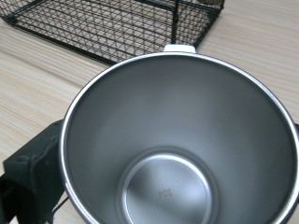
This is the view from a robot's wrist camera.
- Give the depth of the point at <157, 50> relative to the camera. [centimetres] A rough figure will do. Just the number.
= 29
- Give the depth of the steel cup at <180, 140> relative to the camera. [centimetres] A rough figure will do. Just the number.
= 10
- Give the depth of the point at <136, 126> relative to the camera. [centimetres] A rough figure will do. Just the number.
= 10
- Give the depth of the point at <132, 159> relative to the camera. [centimetres] A rough figure will do. Just the number.
= 10
- Give the depth of the point at <47, 91> relative to the camera. [centimetres] A rough figure will do. Just the number.
= 25
- Give the depth of the point at <276, 183> relative to the camera. [centimetres] A rough figure will do. Just the number.
= 7
- Can you tell how much farther the camera is from the point at <144, 36> than from the point at <141, 162>? [centimetres] A rough figure will do. Just the number.
= 21
